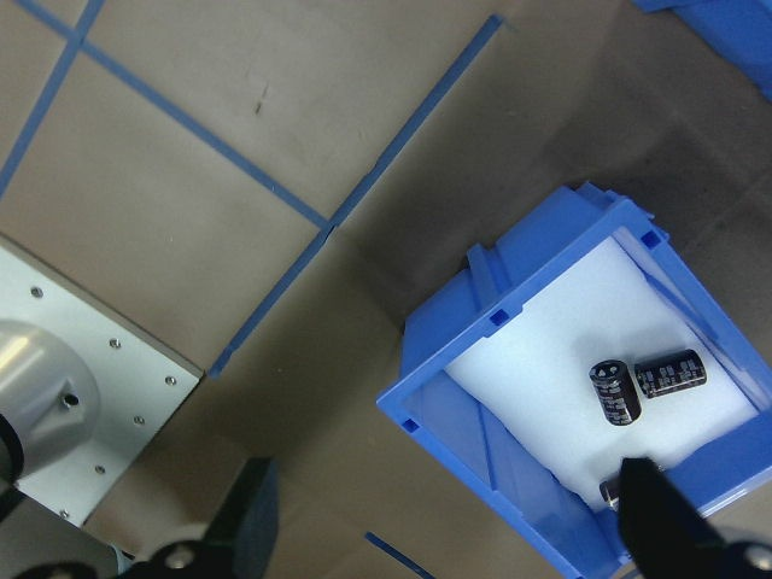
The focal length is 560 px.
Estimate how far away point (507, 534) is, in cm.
57.4
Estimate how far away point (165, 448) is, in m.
0.56
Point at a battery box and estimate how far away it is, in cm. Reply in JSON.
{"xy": [507, 308], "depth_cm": 33.7}
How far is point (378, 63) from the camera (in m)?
0.42
